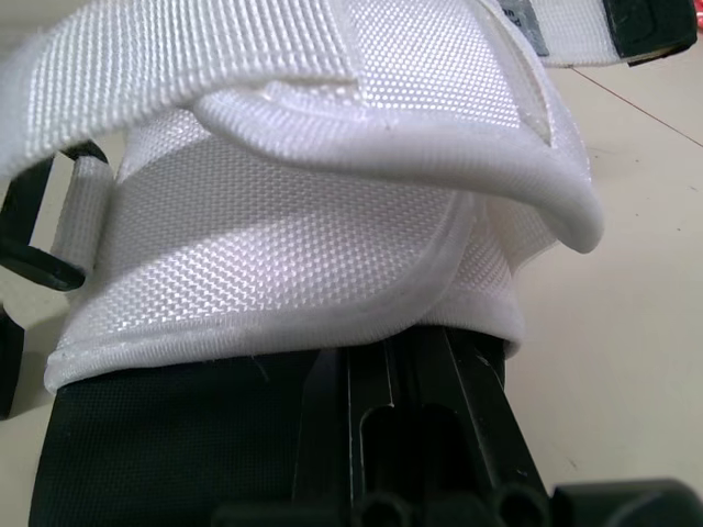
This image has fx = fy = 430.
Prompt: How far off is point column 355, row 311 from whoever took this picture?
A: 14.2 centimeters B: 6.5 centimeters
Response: B

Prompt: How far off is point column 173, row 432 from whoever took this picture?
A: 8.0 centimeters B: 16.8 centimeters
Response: A

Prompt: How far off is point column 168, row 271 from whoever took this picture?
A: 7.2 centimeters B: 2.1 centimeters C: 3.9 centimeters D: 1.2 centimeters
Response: A

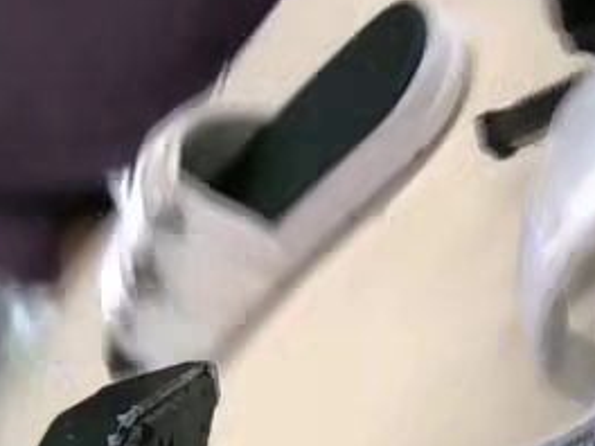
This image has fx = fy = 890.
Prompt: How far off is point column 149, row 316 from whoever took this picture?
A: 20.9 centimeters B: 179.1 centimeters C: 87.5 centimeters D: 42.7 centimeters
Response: D

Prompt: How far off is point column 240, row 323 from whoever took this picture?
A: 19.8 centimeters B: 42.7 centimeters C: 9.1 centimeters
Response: B

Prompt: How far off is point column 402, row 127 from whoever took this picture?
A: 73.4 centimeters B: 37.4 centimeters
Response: B

